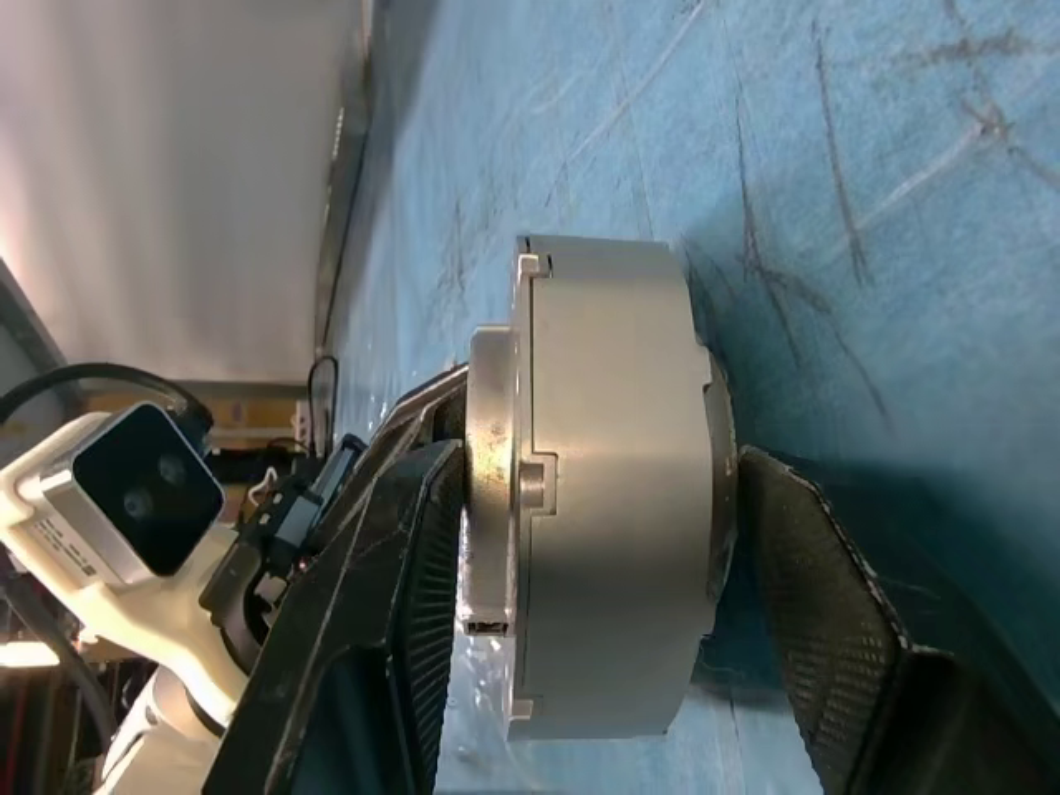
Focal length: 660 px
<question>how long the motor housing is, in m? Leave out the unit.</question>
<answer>0.085</answer>
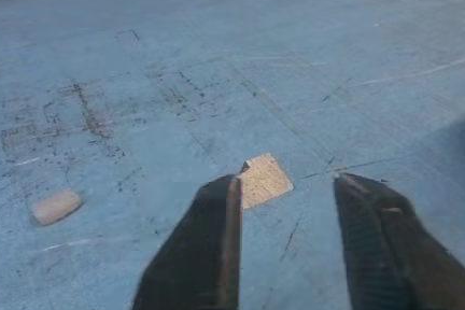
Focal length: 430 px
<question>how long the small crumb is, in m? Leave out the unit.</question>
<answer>0.019</answer>
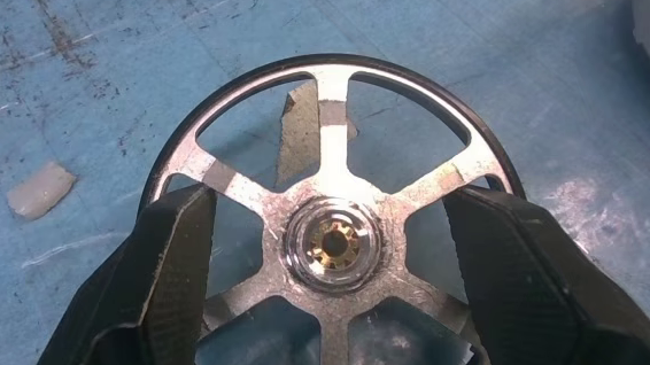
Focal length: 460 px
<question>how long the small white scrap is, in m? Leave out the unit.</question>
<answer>0.018</answer>
